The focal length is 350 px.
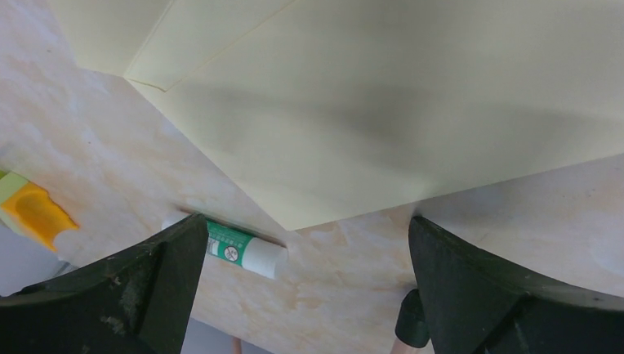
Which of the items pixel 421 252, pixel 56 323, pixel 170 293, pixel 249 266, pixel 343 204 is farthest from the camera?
pixel 249 266

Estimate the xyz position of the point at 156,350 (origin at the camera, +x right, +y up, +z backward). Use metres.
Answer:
(-0.045, -0.050, -0.101)

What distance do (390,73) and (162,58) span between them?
0.293ft

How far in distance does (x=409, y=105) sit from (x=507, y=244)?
0.072 metres

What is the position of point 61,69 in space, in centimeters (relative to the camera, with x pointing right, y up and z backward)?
(-12.3, 5.3, -17.0)

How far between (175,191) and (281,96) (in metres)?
0.122

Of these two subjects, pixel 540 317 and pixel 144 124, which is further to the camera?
pixel 144 124

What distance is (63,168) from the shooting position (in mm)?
265

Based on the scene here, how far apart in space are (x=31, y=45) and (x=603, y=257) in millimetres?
257

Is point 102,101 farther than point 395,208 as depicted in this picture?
Yes

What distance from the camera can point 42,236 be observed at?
0.337m

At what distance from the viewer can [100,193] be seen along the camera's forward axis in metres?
0.272

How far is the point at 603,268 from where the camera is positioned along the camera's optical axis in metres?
0.127

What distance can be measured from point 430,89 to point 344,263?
12.2 centimetres

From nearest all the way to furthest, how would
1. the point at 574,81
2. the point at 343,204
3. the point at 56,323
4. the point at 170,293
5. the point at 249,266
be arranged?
the point at 56,323 → the point at 574,81 → the point at 170,293 → the point at 343,204 → the point at 249,266

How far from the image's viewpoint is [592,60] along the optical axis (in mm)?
83

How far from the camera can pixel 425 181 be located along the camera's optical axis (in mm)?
131

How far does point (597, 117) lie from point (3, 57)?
25.9 cm

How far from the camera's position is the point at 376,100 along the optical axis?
0.114 metres

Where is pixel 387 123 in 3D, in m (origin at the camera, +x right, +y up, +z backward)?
(0.025, 0.018, -0.118)

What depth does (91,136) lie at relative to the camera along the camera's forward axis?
20.8cm

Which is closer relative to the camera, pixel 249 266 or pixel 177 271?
pixel 177 271

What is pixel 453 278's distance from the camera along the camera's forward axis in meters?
0.104
